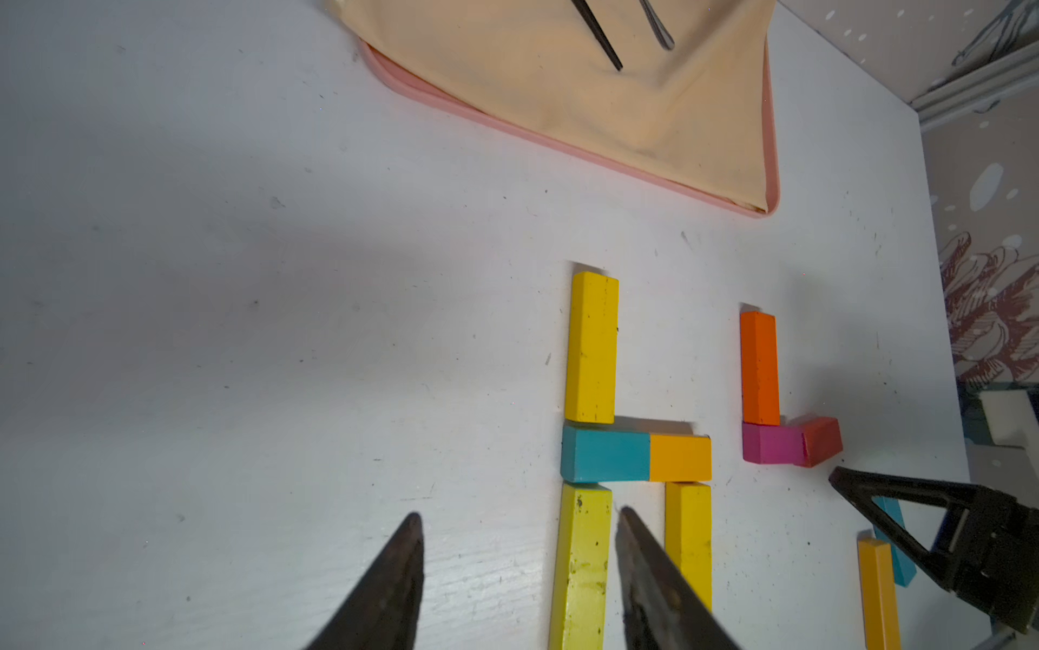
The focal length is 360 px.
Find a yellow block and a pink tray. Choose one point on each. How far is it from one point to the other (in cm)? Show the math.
Yellow block: at (597, 290), depth ≈ 24.1 cm
Pink tray: at (402, 82), depth ≈ 20.5 cm
Gap across the image ≈ 15.9 cm
Depth gap = 24.1 - 20.5 = 3.6 cm
Straight-line distance = sqrt(gap across the image^2 + depth gap^2) = sqrt(15.9^2 + 3.6^2) = 16.3 cm
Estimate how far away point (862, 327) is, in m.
0.418
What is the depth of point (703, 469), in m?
0.261
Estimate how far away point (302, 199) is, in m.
0.184
